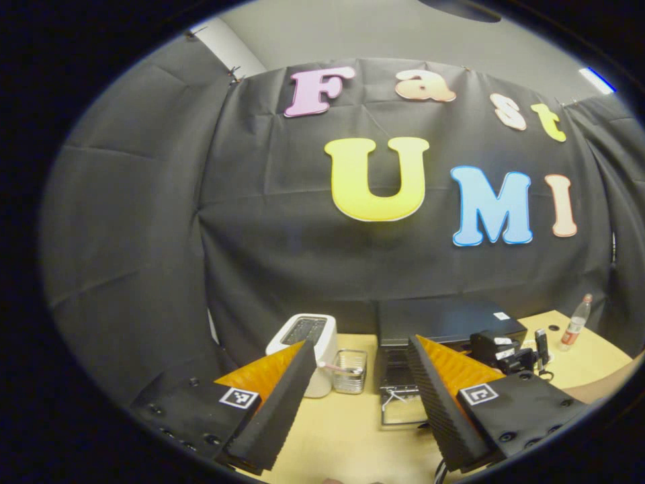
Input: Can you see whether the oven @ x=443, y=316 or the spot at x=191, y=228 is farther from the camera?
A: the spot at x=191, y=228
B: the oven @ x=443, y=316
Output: A: the spot at x=191, y=228
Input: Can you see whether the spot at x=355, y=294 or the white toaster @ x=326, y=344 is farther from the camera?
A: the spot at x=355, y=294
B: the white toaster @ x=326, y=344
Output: A: the spot at x=355, y=294
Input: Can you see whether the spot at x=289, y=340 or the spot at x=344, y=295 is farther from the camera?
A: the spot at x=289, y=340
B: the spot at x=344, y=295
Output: B: the spot at x=344, y=295
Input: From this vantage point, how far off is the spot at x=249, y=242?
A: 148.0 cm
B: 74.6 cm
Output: B: 74.6 cm
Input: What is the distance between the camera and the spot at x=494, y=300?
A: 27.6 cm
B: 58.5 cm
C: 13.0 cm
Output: B: 58.5 cm
